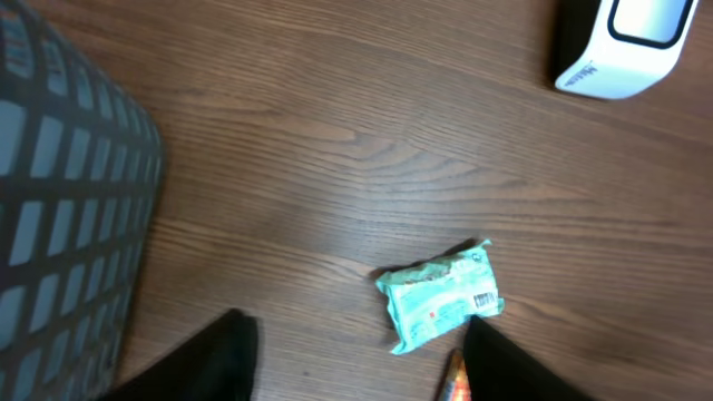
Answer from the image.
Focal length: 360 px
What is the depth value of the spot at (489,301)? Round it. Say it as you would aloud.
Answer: Thirty-five centimetres
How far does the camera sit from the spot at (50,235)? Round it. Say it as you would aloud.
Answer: Sixteen centimetres
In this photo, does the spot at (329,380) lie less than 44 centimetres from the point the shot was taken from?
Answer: Yep
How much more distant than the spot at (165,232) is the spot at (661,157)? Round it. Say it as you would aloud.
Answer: Seven centimetres
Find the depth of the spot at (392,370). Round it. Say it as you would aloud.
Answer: Thirty-six centimetres
